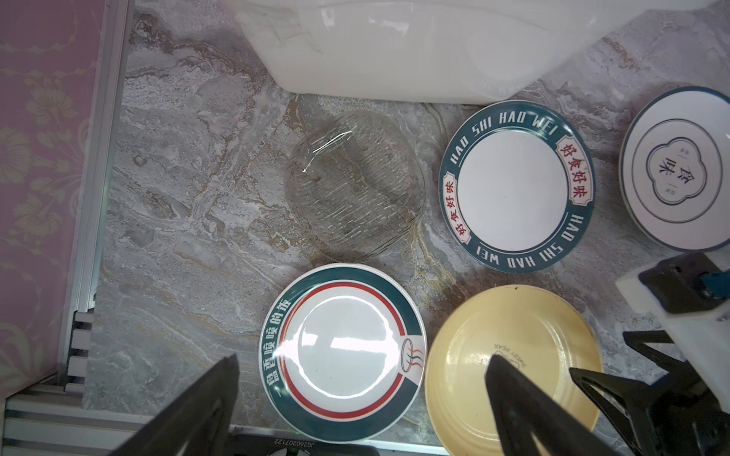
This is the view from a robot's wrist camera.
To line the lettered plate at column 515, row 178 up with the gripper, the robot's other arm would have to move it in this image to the left.
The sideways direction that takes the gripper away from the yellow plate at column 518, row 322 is left.
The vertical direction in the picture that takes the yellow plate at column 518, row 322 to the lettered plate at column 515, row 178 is up.
